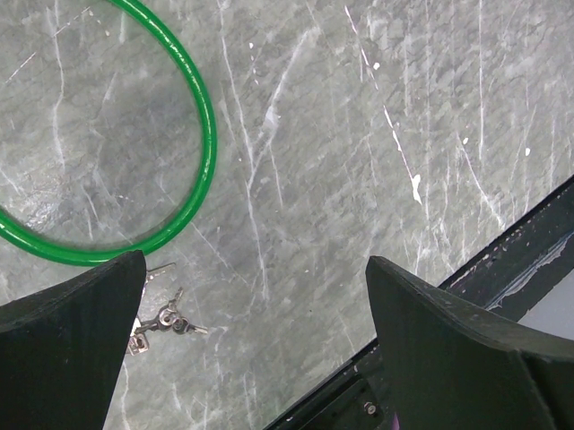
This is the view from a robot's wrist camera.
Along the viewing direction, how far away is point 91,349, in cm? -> about 10.5 cm
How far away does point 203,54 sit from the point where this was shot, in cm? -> about 30.7 cm
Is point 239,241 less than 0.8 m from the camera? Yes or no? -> yes
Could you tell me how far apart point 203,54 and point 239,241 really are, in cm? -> about 15.9 cm
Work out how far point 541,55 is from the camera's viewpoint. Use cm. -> about 47.0 cm
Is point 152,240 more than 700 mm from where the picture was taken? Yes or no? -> no
